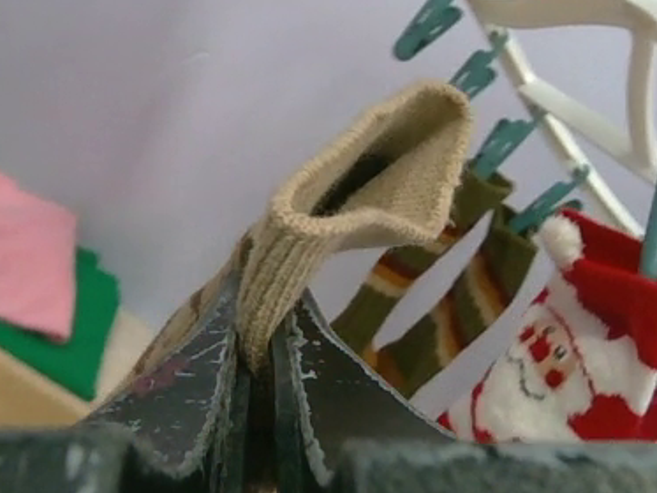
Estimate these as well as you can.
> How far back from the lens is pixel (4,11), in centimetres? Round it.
79 cm
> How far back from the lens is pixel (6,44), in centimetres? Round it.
80 cm
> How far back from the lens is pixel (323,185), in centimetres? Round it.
13 cm
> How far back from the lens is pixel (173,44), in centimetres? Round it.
75 cm
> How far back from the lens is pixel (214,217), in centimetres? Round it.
77 cm
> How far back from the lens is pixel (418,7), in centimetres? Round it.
68 cm
